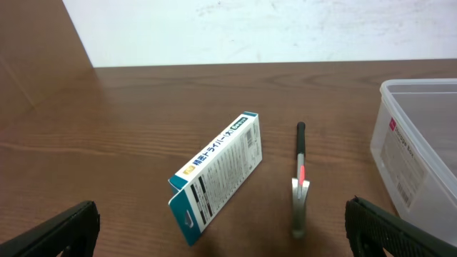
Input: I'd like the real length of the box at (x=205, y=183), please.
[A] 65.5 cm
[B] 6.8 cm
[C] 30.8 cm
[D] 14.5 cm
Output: D
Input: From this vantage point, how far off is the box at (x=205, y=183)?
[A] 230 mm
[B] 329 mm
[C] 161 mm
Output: A
